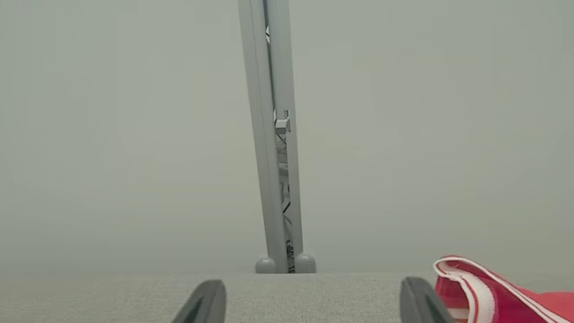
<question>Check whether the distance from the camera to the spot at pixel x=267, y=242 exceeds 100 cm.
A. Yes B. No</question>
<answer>B. No</answer>
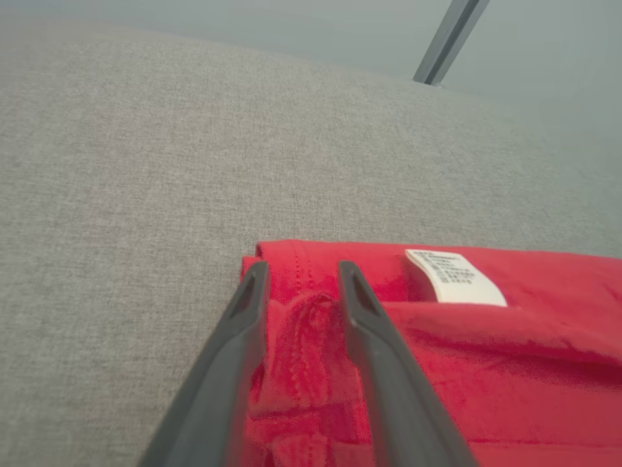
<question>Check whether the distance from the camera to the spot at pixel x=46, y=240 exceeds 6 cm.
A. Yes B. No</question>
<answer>A. Yes</answer>
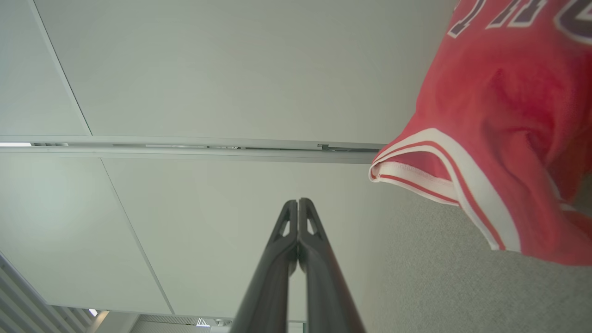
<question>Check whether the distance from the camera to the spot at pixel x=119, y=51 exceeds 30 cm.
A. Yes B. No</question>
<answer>A. Yes</answer>
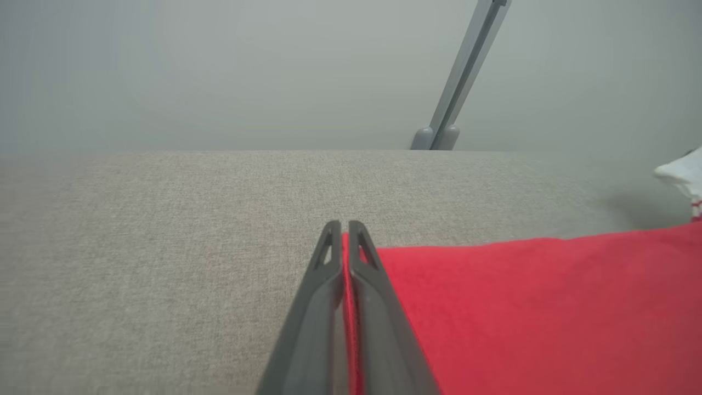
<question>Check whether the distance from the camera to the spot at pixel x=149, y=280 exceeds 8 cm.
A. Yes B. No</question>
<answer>A. Yes</answer>
